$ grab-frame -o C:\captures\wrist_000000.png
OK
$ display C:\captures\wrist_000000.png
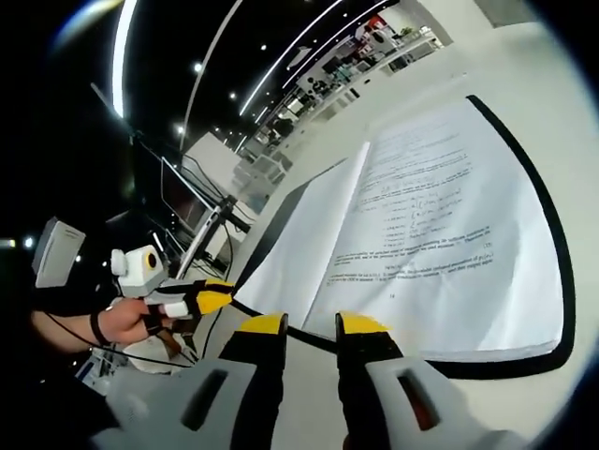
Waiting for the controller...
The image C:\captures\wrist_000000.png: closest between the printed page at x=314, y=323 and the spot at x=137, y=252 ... The printed page at x=314, y=323
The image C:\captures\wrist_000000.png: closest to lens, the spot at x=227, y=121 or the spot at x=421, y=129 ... The spot at x=421, y=129
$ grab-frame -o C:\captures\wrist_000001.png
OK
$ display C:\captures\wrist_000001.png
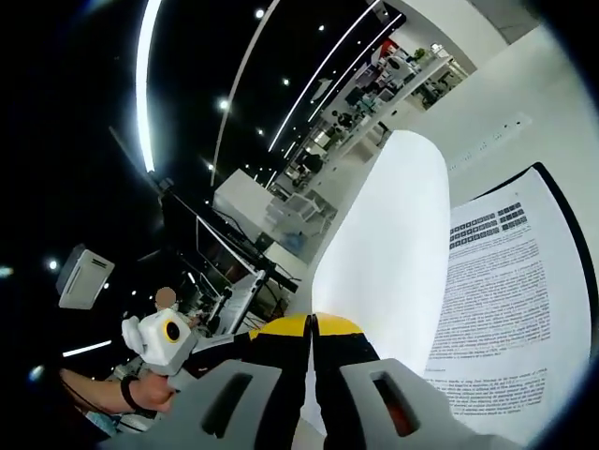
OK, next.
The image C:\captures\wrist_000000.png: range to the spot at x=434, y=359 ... 6.9 cm
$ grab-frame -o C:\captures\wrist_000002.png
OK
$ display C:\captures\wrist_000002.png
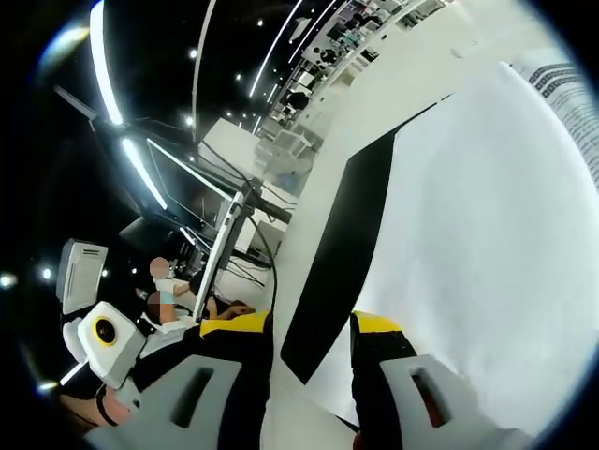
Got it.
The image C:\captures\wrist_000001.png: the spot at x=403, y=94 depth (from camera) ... 177.3 cm
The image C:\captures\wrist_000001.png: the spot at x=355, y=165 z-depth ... 257.9 cm
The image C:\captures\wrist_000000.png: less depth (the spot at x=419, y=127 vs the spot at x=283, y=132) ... The spot at x=419, y=127
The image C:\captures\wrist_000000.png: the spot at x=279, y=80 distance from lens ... 421.6 cm
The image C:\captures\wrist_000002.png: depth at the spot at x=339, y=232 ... 23.9 cm
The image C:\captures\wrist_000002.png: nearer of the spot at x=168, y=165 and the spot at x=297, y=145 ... The spot at x=168, y=165
